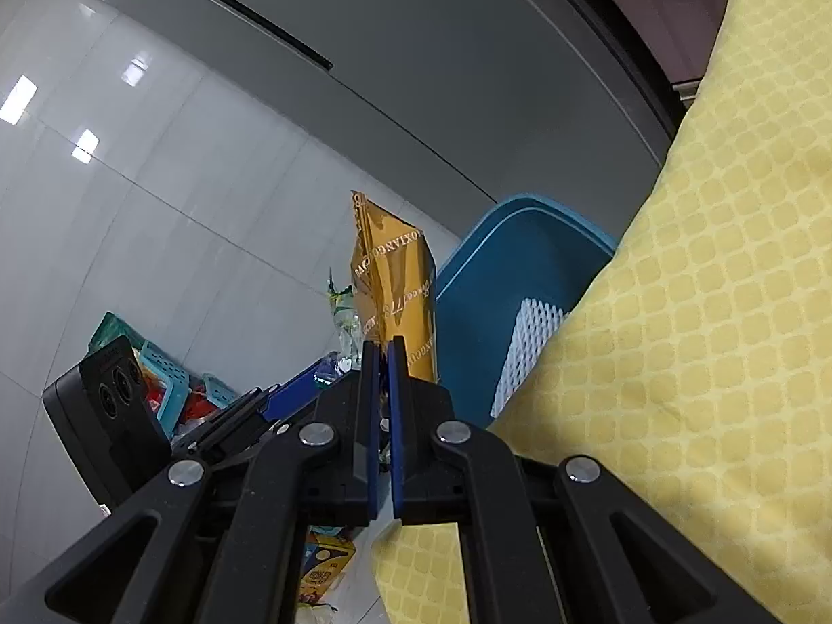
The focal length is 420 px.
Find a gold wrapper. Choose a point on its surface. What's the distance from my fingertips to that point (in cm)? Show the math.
Where the fingertips would meet: at (381, 365), depth ≈ 12.9 cm
Gold wrapper: at (396, 284), depth ≈ 13.2 cm
Ahead = object depth - fingertip depth = 13.2 - 12.9 = 0.3 cm
Right of the fingertips ≈ 0.5 cm
Down from the fingertips ≈ -2.6 cm
Total distance = sqrt(ahead^2 + right^2 + down^2) = sqrt(0.3^2 + 0.5^2 + (-2.6)^2) = 2.7 cm
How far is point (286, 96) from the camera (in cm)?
106.7
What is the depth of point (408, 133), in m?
0.94
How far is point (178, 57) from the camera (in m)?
1.08
